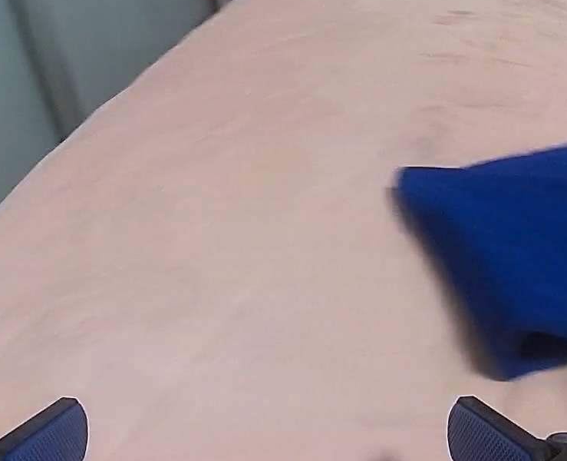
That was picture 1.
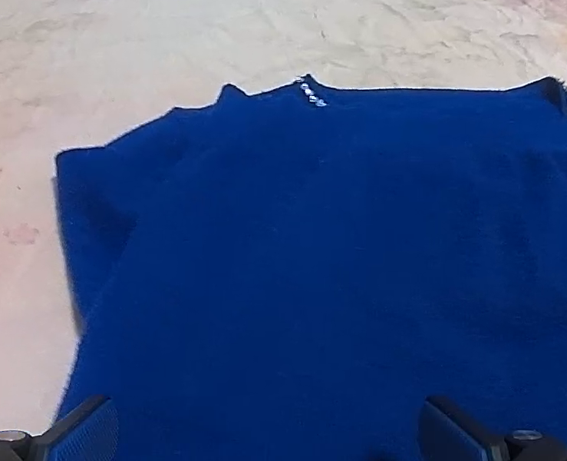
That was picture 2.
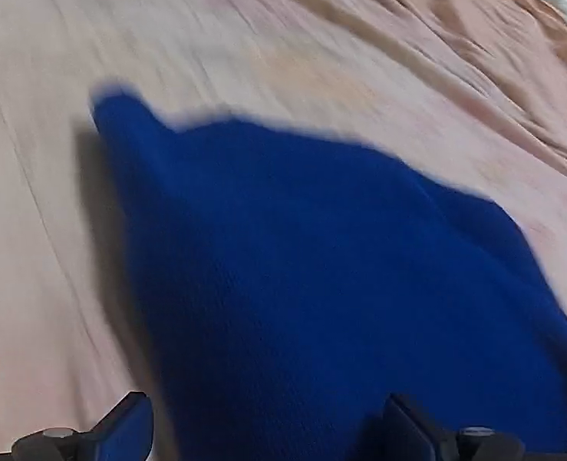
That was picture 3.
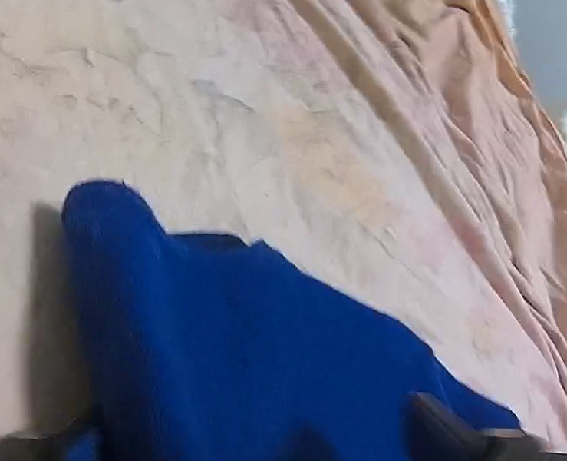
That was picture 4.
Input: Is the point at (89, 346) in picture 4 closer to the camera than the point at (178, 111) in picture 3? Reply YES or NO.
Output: YES
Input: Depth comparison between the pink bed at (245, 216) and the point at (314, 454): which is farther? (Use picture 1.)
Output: the pink bed at (245, 216)
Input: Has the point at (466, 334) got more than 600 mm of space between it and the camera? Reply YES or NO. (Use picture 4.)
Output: NO
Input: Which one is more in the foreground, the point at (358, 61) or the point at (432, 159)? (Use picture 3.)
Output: the point at (432, 159)
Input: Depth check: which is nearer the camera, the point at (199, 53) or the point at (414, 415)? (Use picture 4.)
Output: the point at (414, 415)
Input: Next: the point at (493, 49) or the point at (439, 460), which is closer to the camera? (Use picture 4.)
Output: the point at (439, 460)
